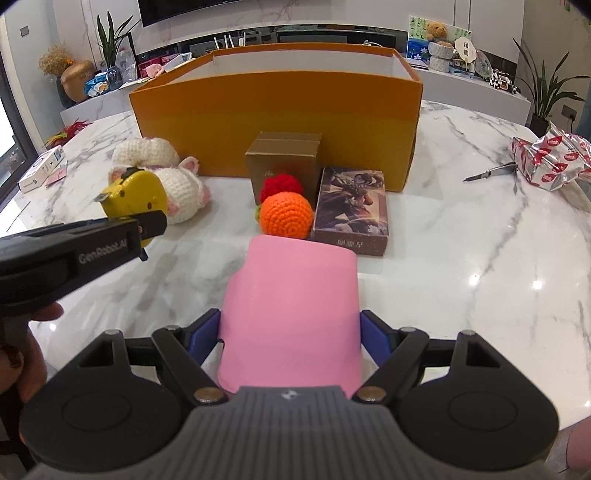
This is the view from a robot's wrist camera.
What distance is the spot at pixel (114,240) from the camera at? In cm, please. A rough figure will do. About 11 cm
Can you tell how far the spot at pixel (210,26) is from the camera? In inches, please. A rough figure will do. About 50 in
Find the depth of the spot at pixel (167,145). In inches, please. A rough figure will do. About 10 in
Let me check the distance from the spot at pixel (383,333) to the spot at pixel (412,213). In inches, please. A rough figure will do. About 7 in
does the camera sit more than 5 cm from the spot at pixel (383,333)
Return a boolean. True
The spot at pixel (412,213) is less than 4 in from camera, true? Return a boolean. False
